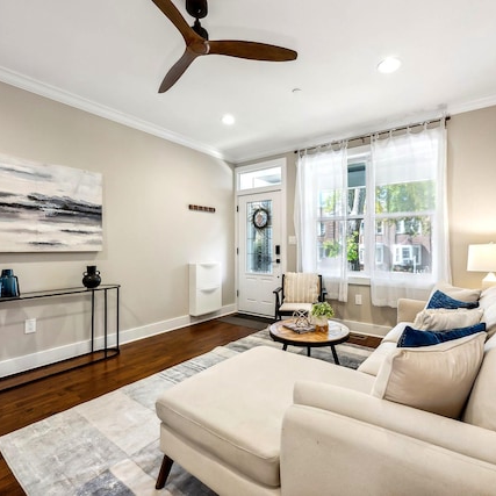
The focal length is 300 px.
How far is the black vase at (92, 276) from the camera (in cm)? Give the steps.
Opposite edges: (91, 265), (91, 288)
Real size ≈ 24.1 cm
Apparent size = 288 - 265 = 23 px
Depth = focal length * real size / apparent size = 300 * 24.1 / 23 = 314.3 cm
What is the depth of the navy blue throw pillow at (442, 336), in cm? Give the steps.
Opposite edges: (399, 336), (486, 332)
Real size ≈ 33.0 cm
Apparent size = sqrt((486 - 399)^2 + (336 - 332)^2) = 87 px
Depth = focal length * real size / apparent size = 300 * 33.0 / 87 = 113.8 cm
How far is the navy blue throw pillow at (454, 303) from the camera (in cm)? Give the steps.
Opposite edges: (428, 300), (478, 301)
Real size ≈ 37.1 cm
Apparent size = sqrt((478 - 428)^2 + (301 - 300)^2) = 50 px
Depth = focal length * real size / apparent size = 300 * 37.1 / 50 = 222.6 cm
